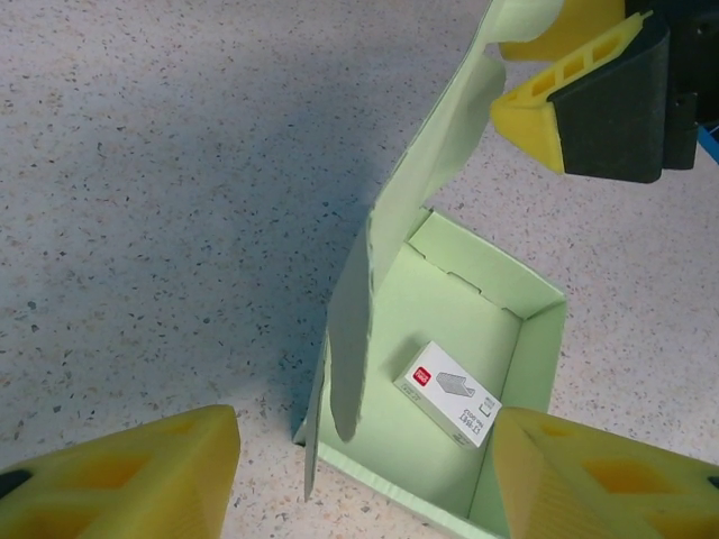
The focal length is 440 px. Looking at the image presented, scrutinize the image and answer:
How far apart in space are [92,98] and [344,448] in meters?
0.260

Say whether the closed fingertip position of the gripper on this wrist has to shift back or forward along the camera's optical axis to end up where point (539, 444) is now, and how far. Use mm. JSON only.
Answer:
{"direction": "back", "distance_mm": 22}

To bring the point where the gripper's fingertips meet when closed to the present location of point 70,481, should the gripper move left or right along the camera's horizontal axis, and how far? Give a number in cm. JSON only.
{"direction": "left", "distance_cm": 4.3}

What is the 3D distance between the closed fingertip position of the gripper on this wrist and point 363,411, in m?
0.149

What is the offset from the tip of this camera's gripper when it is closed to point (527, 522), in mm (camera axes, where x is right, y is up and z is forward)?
(28, -10, -17)

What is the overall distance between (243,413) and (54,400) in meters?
0.083

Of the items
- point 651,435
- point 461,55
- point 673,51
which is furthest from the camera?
point 461,55

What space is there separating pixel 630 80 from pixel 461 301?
172mm

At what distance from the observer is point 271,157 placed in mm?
296

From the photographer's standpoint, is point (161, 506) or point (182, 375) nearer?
point (161, 506)

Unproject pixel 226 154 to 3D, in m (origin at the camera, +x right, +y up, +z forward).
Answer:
(-0.087, 0.075, 0.285)

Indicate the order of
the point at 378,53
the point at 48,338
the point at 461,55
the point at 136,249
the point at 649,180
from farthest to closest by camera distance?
the point at 461,55 → the point at 378,53 → the point at 136,249 → the point at 48,338 → the point at 649,180

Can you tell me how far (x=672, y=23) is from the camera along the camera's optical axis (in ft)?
0.450

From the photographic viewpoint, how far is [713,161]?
0.517 m

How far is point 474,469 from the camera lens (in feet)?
0.792

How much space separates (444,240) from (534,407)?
0.109 m

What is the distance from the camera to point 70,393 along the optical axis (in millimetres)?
195

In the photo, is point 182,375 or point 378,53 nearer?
point 182,375

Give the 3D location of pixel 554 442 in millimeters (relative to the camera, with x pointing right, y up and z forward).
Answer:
(32, -29, 72)

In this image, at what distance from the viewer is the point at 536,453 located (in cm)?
7.1

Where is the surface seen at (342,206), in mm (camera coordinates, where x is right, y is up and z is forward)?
(-12, 43, 297)

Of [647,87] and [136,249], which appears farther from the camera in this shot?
[136,249]

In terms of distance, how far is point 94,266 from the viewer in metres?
0.224

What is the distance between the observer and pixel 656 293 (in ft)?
1.198

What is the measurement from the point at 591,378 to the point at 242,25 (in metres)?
0.376

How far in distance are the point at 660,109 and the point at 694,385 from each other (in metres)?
0.275

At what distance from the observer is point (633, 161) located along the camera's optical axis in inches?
6.57
